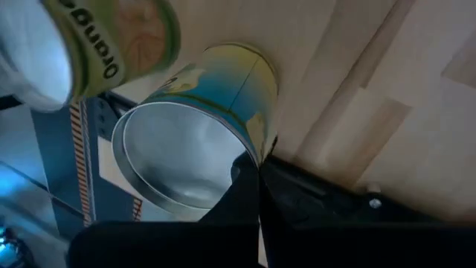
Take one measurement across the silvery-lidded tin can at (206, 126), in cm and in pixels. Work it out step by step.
True size ≈ 12.3 cm
Edge pixels: (136, 189), (272, 68)
Apparent size = sqrt((272 - 136)^2 + (189 - 68)^2) = 182 px
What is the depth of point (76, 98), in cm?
13.1
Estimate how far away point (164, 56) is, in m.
0.188
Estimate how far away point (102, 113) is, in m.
0.300
